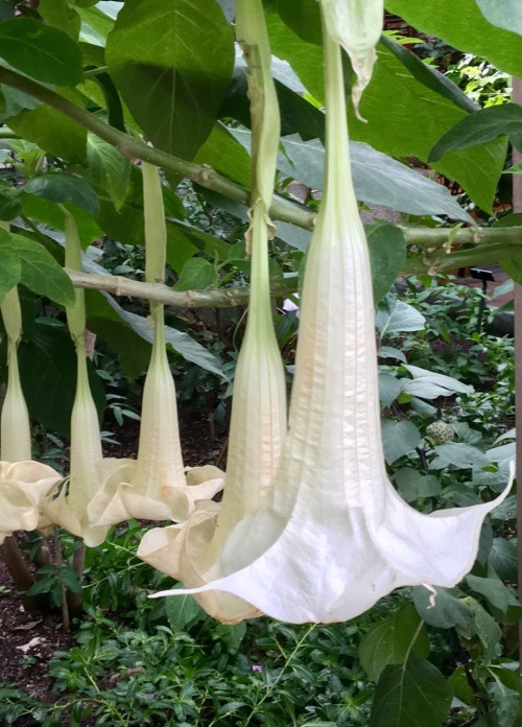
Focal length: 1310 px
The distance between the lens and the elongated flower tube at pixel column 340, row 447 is 0.548 metres.
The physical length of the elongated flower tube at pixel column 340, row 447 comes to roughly 0.241 metres.
